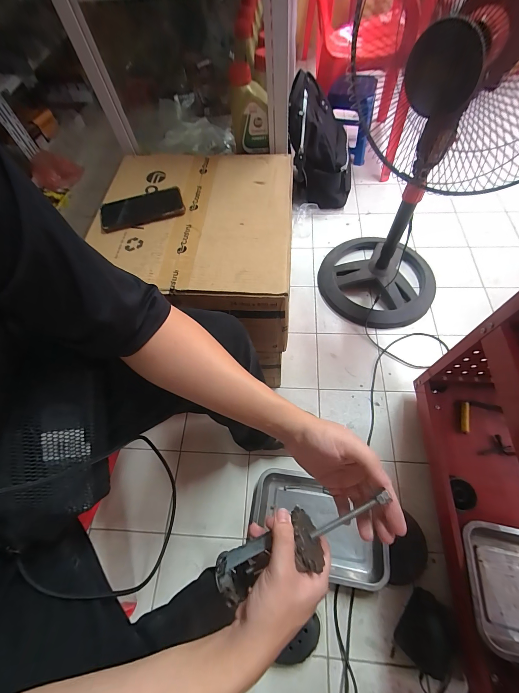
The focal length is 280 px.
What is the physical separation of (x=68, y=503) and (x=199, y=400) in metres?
0.171

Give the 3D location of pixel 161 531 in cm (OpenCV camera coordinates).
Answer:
(-25.7, 48.9, 74.5)

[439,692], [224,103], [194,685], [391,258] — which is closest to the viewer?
[194,685]

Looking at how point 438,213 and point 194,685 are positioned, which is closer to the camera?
point 194,685

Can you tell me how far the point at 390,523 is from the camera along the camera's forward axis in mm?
270

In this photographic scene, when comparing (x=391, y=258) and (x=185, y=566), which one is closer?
(x=185, y=566)

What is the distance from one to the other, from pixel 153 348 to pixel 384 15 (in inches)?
67.54

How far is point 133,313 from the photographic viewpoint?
11.34 inches

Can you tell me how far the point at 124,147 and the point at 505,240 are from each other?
4.602 ft

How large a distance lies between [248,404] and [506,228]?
1450 mm

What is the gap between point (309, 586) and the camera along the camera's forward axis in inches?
10.36

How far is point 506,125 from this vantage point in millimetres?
435

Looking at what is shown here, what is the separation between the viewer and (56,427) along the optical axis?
0.991 feet

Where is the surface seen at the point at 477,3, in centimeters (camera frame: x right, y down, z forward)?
(32.5, -50.9, 41.7)

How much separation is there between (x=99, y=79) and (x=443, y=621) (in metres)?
1.346

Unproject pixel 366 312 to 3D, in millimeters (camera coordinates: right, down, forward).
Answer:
(375, -117, 972)

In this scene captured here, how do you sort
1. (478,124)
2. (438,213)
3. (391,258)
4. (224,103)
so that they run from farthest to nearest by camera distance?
(438,213) > (391,258) > (224,103) > (478,124)

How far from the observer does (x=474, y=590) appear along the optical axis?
1.757 ft

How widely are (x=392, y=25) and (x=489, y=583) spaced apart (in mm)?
1921

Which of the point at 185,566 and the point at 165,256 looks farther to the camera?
the point at 185,566

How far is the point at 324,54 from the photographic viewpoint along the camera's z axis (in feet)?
3.771

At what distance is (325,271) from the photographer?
107.3 centimetres

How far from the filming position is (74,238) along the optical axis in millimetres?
244
